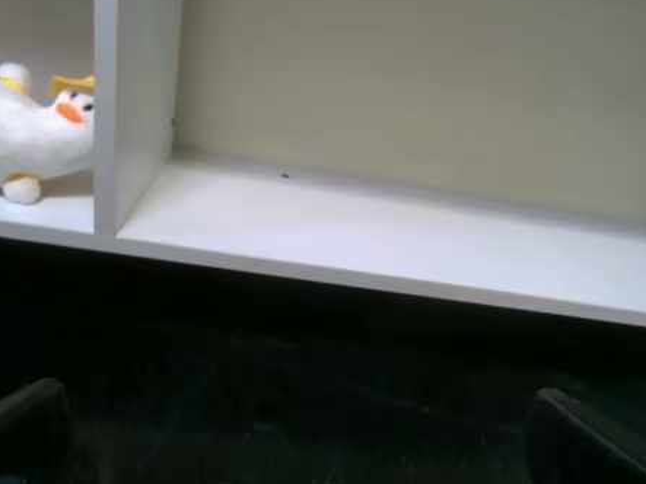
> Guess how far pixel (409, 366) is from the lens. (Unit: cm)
About 38.0 centimetres from the camera.
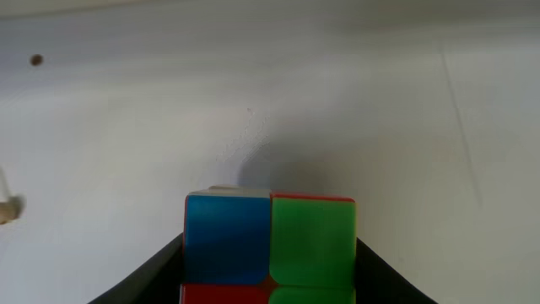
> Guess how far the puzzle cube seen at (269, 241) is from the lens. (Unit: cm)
About 8.7 centimetres from the camera.
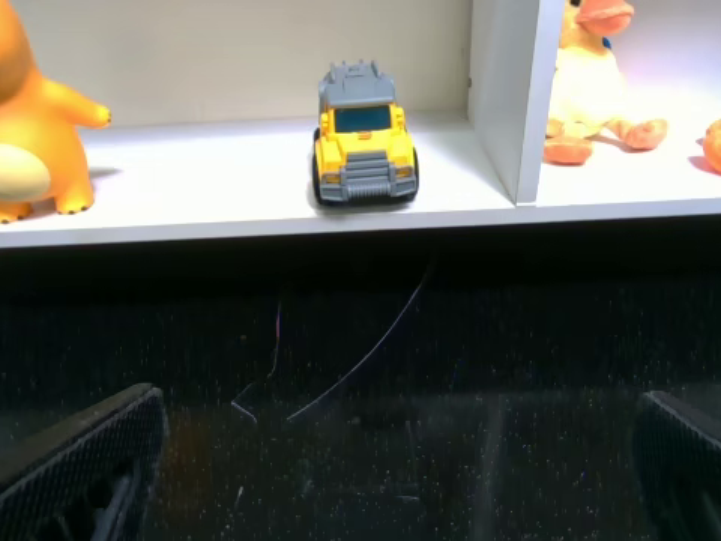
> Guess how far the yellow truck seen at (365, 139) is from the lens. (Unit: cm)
About 27.5 centimetres from the camera.
